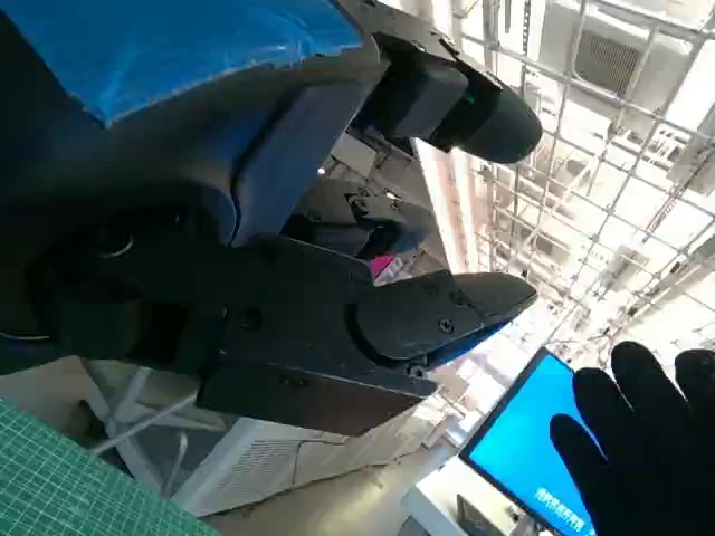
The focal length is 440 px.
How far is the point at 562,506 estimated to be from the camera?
102.0 centimetres

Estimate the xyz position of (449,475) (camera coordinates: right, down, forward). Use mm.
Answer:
(244, 532, 1135)

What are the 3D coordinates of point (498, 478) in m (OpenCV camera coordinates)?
(0.344, 0.500, 1.047)

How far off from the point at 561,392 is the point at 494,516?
358 mm

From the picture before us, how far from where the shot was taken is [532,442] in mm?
1057

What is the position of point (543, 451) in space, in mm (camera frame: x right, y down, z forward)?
(453, 437, 1051)

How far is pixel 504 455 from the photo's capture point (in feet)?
3.465

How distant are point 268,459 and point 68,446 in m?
1.426

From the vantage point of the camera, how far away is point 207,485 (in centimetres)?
140.5

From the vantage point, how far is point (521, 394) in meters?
1.079

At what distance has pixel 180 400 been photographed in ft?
3.886

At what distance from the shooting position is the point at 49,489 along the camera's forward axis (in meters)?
0.327

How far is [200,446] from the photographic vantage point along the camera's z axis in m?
1.392

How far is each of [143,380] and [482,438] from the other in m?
0.858

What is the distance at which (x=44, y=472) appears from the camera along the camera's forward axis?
1.102 feet
